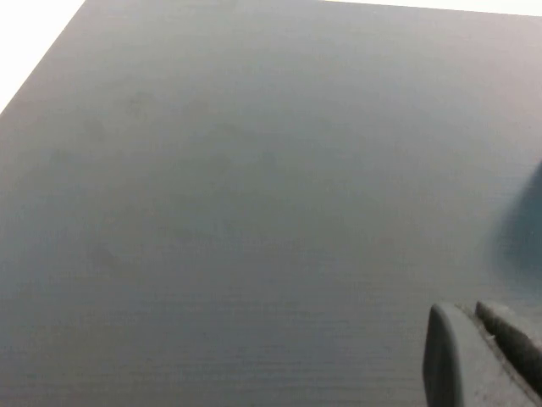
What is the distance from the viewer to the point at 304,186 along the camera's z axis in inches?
11.43

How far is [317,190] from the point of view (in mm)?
288

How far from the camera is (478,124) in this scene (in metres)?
0.359

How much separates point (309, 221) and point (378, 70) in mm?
206

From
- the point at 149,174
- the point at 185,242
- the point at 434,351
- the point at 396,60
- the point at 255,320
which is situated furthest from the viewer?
the point at 396,60

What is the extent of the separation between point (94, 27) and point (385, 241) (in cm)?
33.4

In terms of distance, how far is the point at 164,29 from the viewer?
458 mm

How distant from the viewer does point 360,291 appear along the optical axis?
23.2cm

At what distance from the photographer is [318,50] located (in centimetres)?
44.6

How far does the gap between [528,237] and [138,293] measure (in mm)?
196

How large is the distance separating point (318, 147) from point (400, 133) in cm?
6.0

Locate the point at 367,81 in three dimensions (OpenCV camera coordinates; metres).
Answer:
(0.074, -0.099, 0.404)

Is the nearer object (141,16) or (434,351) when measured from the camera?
(434,351)

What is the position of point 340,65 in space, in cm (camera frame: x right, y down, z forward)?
(5.5, -11.7, 42.4)

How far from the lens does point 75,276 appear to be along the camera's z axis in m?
0.227

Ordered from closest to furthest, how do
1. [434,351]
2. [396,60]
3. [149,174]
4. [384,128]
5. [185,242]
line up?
[434,351]
[185,242]
[149,174]
[384,128]
[396,60]

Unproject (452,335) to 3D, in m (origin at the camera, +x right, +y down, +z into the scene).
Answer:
(0.034, 0.024, 0.098)

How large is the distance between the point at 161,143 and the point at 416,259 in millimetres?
165

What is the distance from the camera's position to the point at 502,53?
46.9 centimetres

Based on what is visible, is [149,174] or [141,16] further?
[141,16]

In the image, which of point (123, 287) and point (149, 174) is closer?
point (123, 287)

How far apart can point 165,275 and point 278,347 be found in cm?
6.2

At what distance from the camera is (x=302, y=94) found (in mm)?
379
